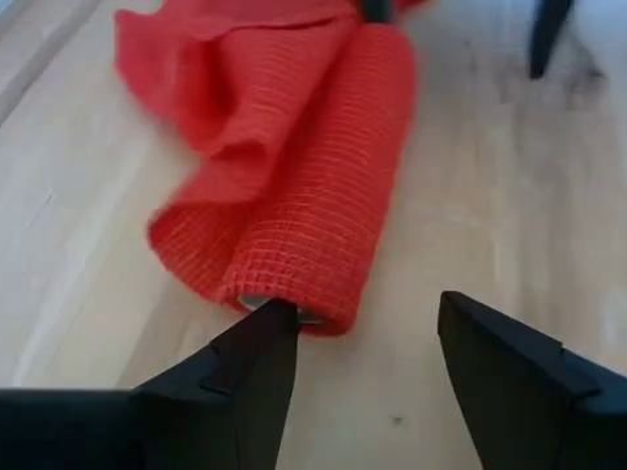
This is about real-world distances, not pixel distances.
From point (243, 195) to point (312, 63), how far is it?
50mm

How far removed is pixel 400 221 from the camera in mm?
150

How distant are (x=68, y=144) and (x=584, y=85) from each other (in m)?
0.226

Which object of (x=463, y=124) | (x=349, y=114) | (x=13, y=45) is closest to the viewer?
(x=349, y=114)

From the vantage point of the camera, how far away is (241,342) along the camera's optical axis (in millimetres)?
75

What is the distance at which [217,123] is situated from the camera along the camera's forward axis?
0.143 metres

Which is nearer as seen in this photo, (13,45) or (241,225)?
(241,225)

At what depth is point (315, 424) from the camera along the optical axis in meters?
0.116

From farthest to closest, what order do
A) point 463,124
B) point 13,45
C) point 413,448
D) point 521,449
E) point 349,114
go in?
point 13,45 → point 463,124 → point 349,114 → point 413,448 → point 521,449

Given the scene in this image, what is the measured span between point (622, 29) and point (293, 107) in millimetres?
184

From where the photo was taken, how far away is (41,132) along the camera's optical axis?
19.0 centimetres

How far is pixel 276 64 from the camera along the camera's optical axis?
0.417 ft

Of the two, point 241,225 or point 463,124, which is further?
point 463,124

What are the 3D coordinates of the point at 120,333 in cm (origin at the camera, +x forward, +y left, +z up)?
(13.4, 6.2, -3.1)

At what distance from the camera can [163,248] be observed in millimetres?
119

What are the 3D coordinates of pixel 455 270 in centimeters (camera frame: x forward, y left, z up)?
(13.8, -4.7, -1.2)

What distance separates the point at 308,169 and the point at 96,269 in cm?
8.6

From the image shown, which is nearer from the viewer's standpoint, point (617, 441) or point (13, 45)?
point (617, 441)

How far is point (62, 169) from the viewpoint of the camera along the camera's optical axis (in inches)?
6.95

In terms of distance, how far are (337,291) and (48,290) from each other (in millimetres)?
104

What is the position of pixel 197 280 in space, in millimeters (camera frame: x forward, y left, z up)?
(121, 33, -13)

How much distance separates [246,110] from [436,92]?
0.103 metres

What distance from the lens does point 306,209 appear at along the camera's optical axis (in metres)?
0.115
